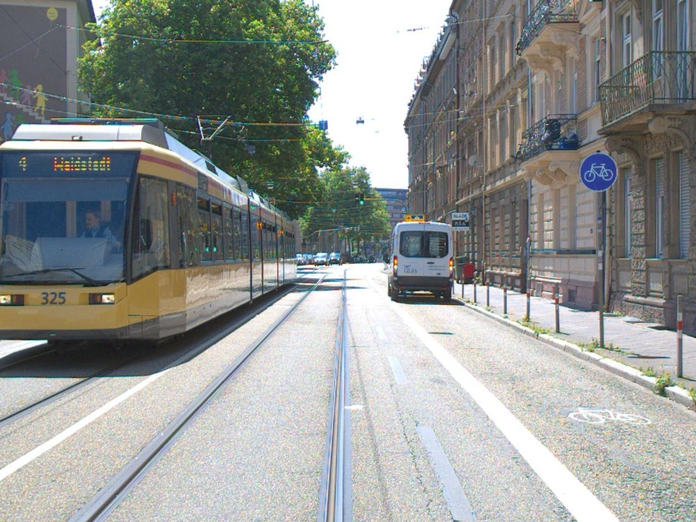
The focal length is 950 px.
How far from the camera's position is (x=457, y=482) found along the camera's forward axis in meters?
6.51

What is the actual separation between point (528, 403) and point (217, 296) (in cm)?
960

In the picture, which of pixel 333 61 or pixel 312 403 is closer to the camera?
pixel 312 403

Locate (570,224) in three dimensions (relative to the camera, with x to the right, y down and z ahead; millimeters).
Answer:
(6605, -1040, 28045)

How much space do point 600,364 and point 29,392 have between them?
7856 mm

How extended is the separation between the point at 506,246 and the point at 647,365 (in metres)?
26.8

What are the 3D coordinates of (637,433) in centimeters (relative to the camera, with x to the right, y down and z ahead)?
(260, 147, 846)

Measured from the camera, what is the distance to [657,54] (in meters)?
20.7

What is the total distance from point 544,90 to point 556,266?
577 centimetres

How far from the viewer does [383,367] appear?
13.1 meters

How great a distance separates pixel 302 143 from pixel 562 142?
89.9 ft

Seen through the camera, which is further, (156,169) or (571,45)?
(571,45)

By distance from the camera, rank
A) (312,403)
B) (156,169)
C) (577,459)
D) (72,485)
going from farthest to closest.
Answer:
(156,169), (312,403), (577,459), (72,485)

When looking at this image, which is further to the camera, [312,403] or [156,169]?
[156,169]

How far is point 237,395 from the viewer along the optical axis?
10.7 metres

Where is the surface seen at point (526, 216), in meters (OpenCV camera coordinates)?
(6.74, -1.60, 35.77)

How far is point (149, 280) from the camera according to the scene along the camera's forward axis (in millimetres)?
13714

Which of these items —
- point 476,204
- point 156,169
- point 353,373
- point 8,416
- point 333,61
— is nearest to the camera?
point 8,416

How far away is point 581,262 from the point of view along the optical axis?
2644 centimetres

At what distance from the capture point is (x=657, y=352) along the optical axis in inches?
561

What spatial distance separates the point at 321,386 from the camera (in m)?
11.2

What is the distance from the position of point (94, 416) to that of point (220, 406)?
4.43 feet

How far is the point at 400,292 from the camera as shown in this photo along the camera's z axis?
3180 centimetres
